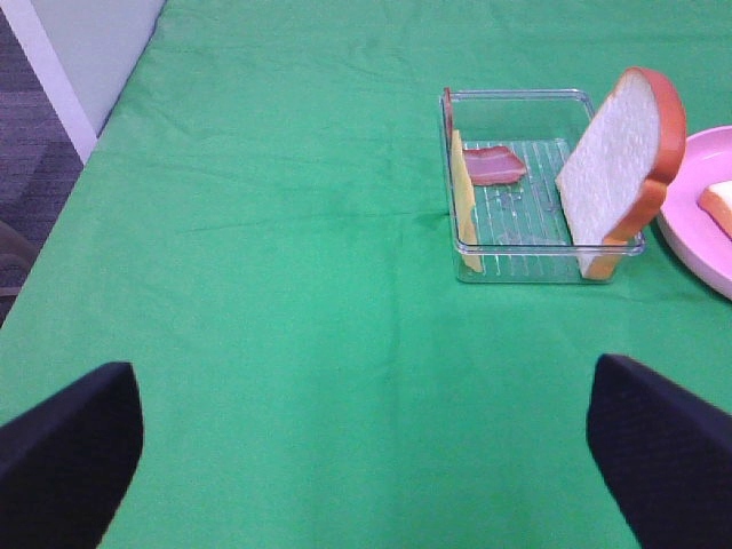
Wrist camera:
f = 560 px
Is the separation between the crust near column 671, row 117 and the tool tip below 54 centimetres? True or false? true
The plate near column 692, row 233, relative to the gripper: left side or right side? right
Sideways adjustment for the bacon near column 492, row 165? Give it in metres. 0.123 metres right
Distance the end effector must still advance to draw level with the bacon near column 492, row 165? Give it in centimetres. 40.8 centimetres
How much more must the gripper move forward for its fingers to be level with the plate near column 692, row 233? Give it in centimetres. 32.6 centimetres
